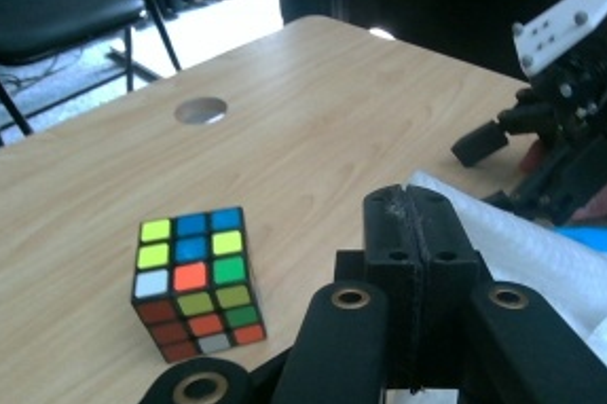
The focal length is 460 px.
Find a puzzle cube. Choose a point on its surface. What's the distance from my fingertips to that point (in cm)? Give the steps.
Where the fingertips would meet: pixel (398, 240), depth ≈ 11.4 cm
Puzzle cube: pixel (195, 307), depth ≈ 22.5 cm
Ahead = object depth − fingertip depth = 22.5 − 11.4 = 11.1 cm
Right of the fingertips ≈ -9.0 cm
Down from the fingertips ≈ 4.1 cm
Total distance = √(ahead² + right² + down²) = √(11.1² + (-9.0)² + 4.1²) = 14.9 cm
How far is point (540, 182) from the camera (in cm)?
27.7
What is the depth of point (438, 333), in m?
0.080
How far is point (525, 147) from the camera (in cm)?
39.8
